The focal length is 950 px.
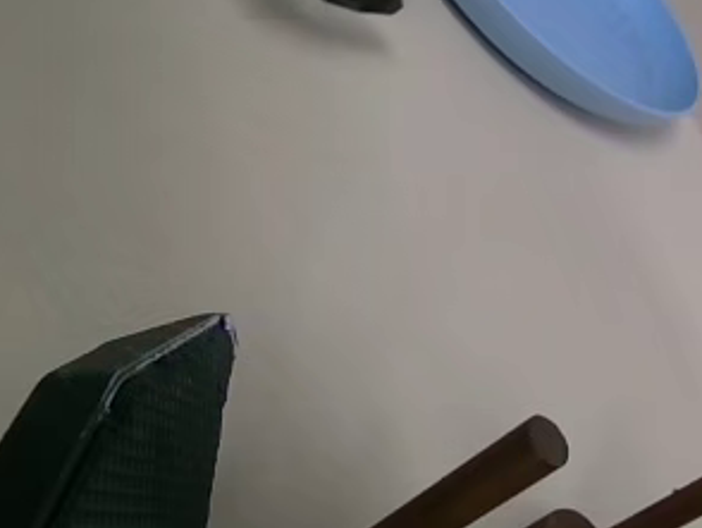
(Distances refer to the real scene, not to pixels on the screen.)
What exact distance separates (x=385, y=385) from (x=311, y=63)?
12.2 cm

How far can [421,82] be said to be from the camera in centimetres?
35.6

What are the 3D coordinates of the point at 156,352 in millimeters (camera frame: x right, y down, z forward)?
(-17, 8, 85)

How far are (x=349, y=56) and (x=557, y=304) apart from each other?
0.114 metres

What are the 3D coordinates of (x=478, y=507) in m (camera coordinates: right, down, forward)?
(0.019, 0.035, 0.135)

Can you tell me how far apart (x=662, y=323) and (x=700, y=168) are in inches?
5.89

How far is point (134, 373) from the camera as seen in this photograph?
8.0 centimetres

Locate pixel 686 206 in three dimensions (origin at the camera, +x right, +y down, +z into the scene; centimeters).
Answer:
(15.9, -2.7, 43.2)

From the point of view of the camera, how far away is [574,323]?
1.058ft

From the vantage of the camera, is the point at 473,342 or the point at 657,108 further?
the point at 657,108

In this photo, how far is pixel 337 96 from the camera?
32.0cm

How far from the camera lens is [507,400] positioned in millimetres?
279

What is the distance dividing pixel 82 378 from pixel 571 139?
35.2 centimetres

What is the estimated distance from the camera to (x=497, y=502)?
0.134m

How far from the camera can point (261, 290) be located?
0.814 ft

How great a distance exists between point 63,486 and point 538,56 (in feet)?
1.150

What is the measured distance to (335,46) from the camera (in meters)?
0.337

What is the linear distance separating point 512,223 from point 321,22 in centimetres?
9.8

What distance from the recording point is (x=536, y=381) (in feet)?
0.954
